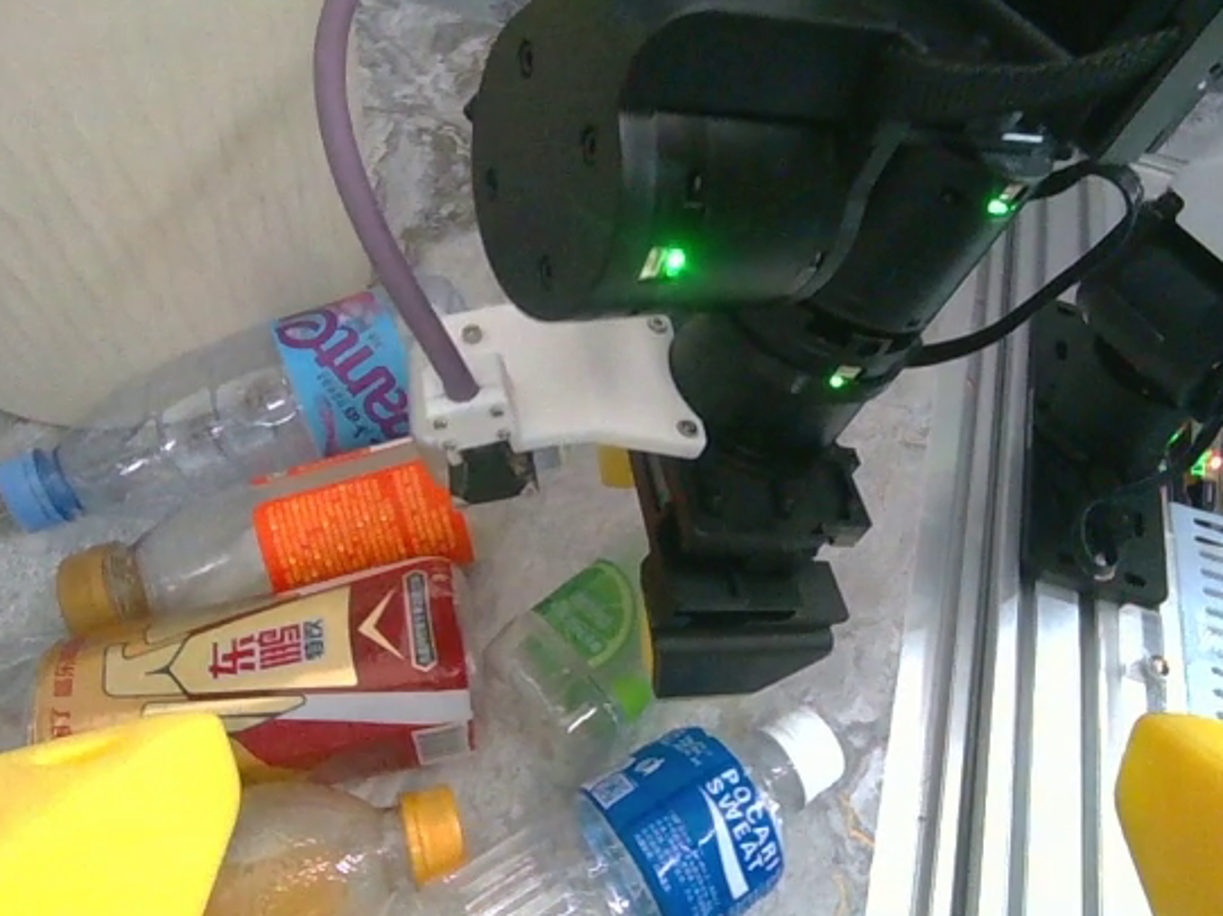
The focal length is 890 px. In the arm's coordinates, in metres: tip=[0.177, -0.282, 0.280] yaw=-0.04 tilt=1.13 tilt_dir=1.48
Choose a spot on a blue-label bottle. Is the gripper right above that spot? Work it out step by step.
Blue-label bottle: at (686, 837)
Going straight down, the gripper lands: below the image
Offset right in the image ≈ 0.024 m
Offset up in the image ≈ 0.044 m
Image right, in the arm's axes = (cos(yaw), sin(yaw)) = (cos(-0.04), sin(-0.04)) = (0.999, -0.040)
Image up, in the arm's axes = (-sin(yaw), cos(yaw)) = (0.040, 0.999)
Move = offset right * image right + offset up * image up = 0.024 * (0.999, -0.040) + 0.044 * (0.040, 0.999) = (0.026, 0.043) m
Target = tip + move = (0.177, -0.282) + (0.026, 0.043) = (0.203, -0.239) m
Length of the move = sqrt(0.026^2 + 0.043^2) = 0.050 m
Lined up (within 0.02 m)? 0.050 >= 0.02, so no
